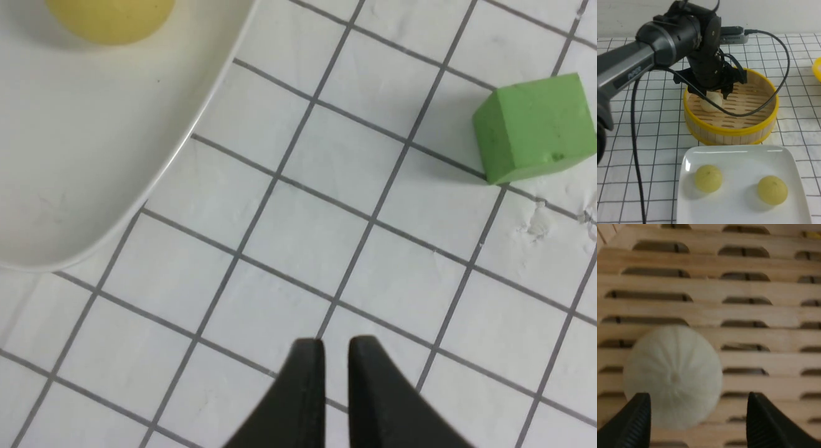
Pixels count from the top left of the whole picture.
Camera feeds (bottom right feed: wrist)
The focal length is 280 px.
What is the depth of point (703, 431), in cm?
17.1
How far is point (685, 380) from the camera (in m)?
0.137
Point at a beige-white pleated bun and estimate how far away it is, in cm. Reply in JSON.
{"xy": [673, 378], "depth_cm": 13.6}
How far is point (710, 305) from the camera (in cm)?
17.9
